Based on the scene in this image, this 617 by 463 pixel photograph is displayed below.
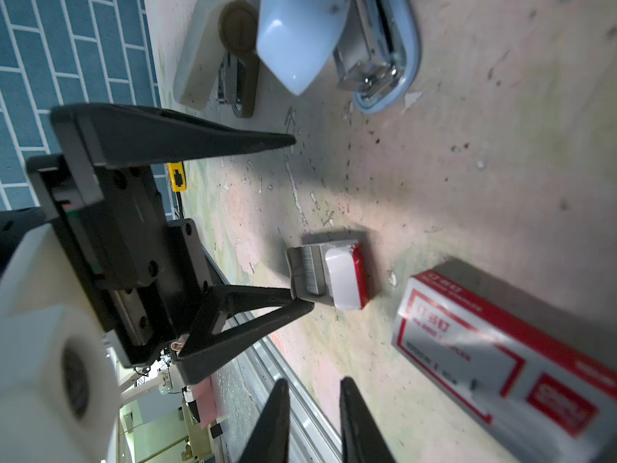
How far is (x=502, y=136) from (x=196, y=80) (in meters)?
0.166

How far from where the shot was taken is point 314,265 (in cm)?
14.0

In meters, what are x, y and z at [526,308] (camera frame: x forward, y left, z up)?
(0.070, -0.060, -0.020)

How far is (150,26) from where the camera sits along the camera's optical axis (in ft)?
1.663

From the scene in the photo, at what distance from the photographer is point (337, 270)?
0.118 meters

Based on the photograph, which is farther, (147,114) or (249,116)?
(249,116)

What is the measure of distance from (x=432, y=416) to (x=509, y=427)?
4.3 centimetres

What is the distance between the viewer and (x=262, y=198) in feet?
0.670

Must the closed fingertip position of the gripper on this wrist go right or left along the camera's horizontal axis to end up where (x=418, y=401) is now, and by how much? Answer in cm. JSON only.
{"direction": "right", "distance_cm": 4.7}

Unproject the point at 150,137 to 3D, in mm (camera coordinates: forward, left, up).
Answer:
(91, 54, 30)

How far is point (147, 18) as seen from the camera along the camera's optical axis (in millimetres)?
568

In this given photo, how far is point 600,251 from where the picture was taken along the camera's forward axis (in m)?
0.057

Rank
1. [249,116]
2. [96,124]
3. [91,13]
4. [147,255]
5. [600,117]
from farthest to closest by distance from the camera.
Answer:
[91,13] → [249,116] → [147,255] → [96,124] → [600,117]

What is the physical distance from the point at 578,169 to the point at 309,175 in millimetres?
107

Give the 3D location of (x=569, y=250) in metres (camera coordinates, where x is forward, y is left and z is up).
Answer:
(0.061, -0.062, -0.004)

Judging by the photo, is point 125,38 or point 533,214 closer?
point 533,214

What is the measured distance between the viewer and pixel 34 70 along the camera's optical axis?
0.499 metres

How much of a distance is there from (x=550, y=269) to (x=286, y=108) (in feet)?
0.457

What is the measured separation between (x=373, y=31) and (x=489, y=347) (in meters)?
0.092

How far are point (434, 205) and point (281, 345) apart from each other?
18.2cm

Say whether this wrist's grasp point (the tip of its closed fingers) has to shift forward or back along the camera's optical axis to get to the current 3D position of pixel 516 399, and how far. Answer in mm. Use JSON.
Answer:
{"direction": "back", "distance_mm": 28}

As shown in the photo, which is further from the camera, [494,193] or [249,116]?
[249,116]

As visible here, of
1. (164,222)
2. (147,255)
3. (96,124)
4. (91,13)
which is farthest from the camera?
(91,13)

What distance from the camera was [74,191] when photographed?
88 mm

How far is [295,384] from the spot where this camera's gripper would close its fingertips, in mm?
138

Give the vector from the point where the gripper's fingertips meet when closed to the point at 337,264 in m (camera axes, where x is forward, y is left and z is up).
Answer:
(0.025, -0.014, 0.040)

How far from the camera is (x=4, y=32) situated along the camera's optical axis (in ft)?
1.540
